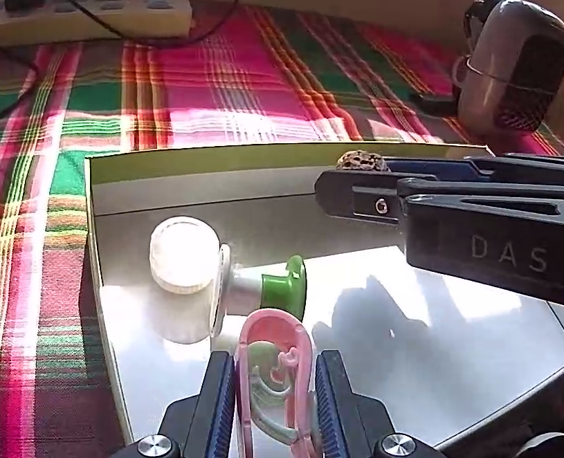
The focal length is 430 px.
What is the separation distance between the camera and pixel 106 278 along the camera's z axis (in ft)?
0.534

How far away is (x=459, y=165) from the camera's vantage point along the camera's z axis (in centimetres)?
16.4

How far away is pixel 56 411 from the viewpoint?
0.403ft

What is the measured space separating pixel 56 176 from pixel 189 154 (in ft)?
0.253

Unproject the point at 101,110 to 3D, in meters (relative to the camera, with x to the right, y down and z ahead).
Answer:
(-0.112, -0.075, 0.243)

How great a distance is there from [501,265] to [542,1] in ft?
2.257

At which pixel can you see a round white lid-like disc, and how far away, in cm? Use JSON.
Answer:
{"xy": [181, 255], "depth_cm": 16.1}

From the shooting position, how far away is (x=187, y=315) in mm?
161

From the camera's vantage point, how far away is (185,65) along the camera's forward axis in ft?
1.003

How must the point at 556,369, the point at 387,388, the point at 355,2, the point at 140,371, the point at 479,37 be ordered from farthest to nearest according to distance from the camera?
1. the point at 355,2
2. the point at 479,37
3. the point at 556,369
4. the point at 387,388
5. the point at 140,371

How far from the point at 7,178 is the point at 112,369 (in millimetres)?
139

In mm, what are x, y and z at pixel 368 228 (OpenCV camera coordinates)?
(46, 0, 222)

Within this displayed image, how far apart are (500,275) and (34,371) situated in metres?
0.152

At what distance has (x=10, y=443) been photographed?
0.359 ft

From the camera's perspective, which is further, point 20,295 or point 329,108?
point 329,108

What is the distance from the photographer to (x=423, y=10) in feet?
1.665

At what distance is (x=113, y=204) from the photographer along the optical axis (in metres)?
0.183

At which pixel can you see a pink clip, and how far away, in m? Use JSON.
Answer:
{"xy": [275, 387], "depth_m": 0.115}

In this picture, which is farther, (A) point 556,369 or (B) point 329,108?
(B) point 329,108
